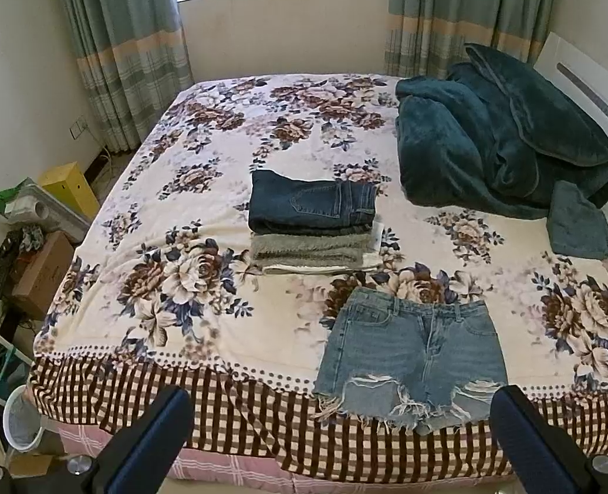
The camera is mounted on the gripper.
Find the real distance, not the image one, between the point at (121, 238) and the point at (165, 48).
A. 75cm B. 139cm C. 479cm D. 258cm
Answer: B.
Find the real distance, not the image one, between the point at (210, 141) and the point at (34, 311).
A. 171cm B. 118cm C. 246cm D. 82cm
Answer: B.
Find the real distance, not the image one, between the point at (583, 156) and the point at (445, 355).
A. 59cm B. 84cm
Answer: B.
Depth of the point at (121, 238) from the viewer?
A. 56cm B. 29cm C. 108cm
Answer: C.
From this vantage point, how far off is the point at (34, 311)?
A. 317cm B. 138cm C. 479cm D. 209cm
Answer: B.
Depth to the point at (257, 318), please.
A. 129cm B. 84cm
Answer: B.
